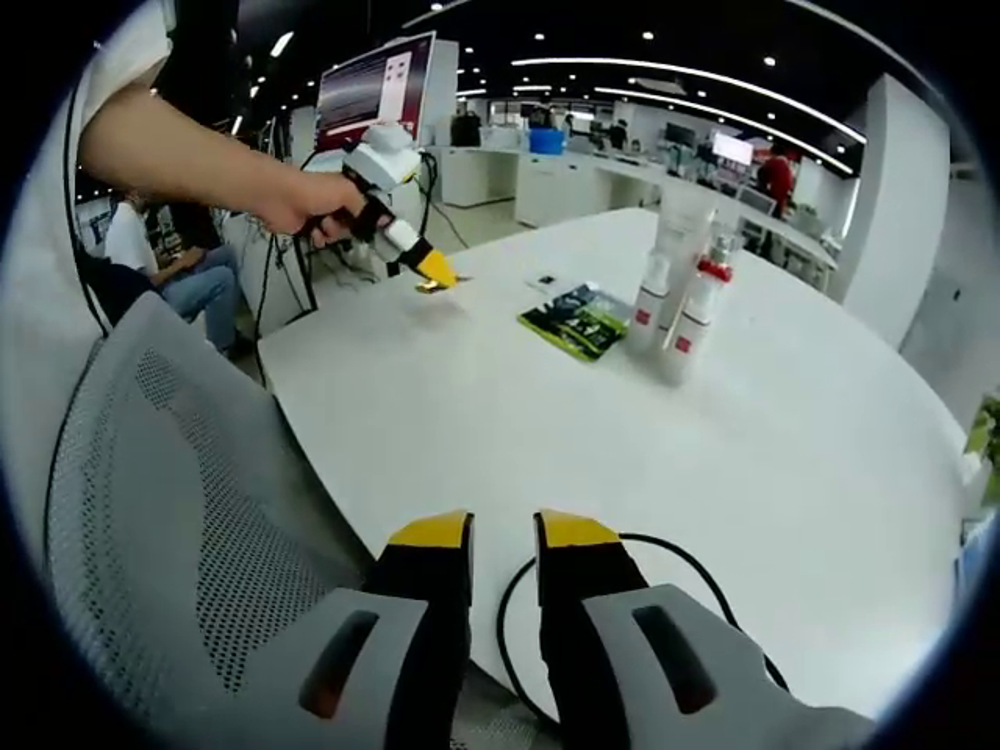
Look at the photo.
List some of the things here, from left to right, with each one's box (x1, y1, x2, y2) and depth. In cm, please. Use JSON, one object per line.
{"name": "white bottle", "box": [627, 250, 670, 353], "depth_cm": 29.6}
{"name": "white bottle", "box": [659, 236, 733, 386], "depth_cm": 28.0}
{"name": "computer monitor", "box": [666, 123, 697, 148], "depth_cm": 369.9}
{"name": "computer monitor", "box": [712, 133, 753, 166], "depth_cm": 292.6}

